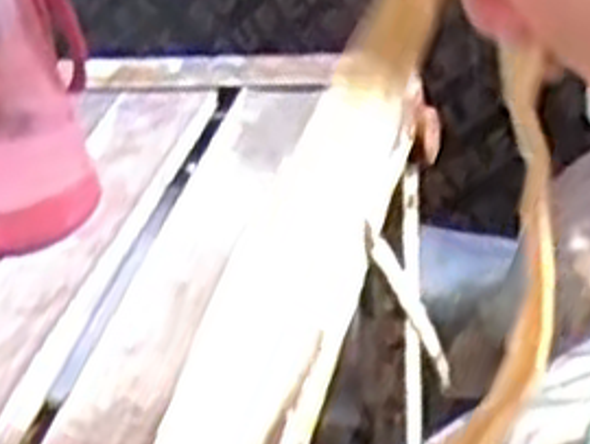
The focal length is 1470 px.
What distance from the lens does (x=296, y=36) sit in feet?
4.93

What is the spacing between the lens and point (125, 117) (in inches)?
32.45

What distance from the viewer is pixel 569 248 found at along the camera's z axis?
1.09m

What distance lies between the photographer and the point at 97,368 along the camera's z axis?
0.62 meters

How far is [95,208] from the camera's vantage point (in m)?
0.73

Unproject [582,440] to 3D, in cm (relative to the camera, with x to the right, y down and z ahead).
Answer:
(13.8, 10.5, 70.6)

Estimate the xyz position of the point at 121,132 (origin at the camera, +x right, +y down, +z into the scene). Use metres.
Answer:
(-0.095, -0.049, 0.810)

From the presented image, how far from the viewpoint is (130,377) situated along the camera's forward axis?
0.63 meters

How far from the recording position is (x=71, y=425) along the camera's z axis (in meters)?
0.60

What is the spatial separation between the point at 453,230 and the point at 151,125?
2.026 ft

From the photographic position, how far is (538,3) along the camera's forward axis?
43.7 cm

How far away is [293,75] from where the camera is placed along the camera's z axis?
0.82 metres

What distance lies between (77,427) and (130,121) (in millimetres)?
255

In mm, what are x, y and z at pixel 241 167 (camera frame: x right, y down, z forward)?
(-27, -28, 757)

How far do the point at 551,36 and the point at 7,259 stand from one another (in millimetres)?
354
